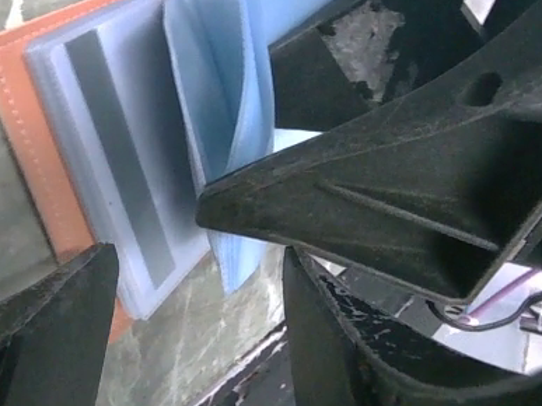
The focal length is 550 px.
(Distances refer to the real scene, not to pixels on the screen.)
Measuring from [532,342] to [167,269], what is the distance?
2.648 ft

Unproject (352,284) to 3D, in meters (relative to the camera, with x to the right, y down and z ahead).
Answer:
(0.047, 0.048, 0.331)

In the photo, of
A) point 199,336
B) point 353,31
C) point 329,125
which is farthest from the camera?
point 199,336

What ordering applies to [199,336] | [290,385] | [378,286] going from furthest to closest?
[378,286], [290,385], [199,336]

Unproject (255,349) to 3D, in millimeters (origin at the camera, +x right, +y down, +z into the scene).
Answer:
(-8, 70, 263)

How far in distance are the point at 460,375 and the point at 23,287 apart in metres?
0.13

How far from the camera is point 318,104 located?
0.648 ft

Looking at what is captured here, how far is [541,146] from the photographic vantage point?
0.13m

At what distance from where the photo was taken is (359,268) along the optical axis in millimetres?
159

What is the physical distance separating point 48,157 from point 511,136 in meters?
0.12

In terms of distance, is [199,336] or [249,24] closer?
[249,24]

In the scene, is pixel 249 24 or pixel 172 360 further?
pixel 172 360

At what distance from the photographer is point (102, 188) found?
0.16m

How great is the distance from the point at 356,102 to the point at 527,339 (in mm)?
760

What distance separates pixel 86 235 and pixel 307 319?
9.1 cm

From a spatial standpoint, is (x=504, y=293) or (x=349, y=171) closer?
(x=349, y=171)

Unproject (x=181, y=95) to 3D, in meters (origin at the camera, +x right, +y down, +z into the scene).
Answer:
(-0.025, -0.030, 0.151)

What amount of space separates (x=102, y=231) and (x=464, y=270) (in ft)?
0.35

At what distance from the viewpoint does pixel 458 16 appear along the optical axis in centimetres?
18.1

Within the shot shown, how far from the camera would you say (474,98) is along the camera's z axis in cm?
12.4

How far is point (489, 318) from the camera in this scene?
0.54m

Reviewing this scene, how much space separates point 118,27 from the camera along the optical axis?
0.15m

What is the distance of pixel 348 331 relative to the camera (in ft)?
0.29
